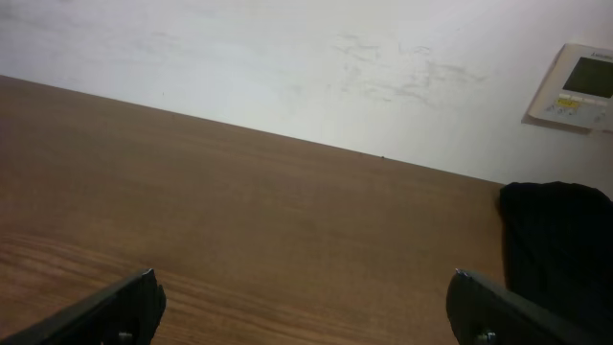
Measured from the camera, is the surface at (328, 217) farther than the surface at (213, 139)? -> Nope.
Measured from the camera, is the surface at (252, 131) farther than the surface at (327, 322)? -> Yep.
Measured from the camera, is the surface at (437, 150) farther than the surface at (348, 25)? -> Yep.
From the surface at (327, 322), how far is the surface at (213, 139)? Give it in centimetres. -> Best guess: 39.2 centimeters.
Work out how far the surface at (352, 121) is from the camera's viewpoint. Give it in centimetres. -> Approximately 60.3 centimeters.
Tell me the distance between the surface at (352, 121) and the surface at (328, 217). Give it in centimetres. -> About 24.8 centimeters, straight-line.
